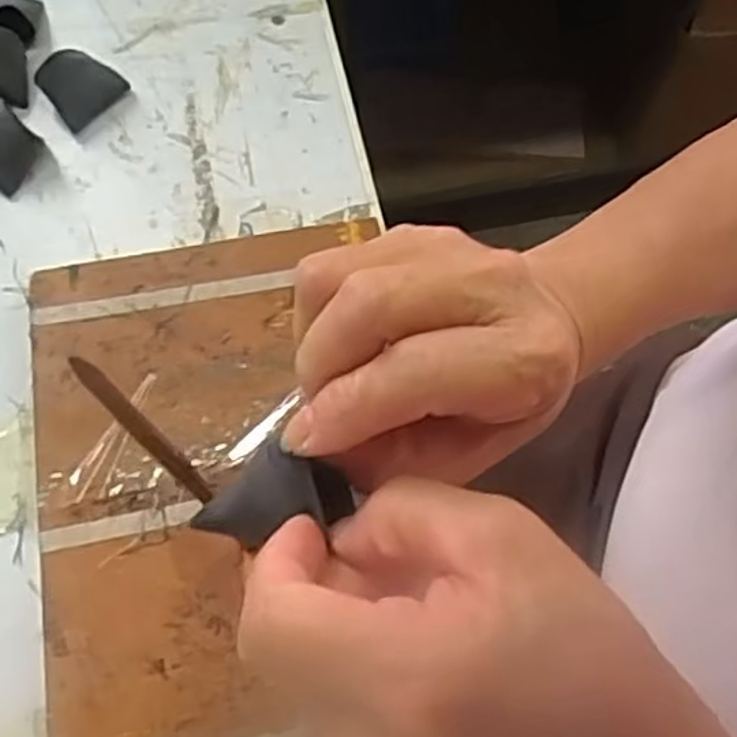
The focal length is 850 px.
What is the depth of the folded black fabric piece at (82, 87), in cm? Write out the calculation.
Edges: (51, 53), (103, 116)
True size ~ 4.6 cm
Size in pixels = sqrt((103 - 51)**2 + (116 - 53)**2) = 82 px
Depth = focal length * true size / size in pixels = 850 * 4.6 / 82 = 47.7 cm
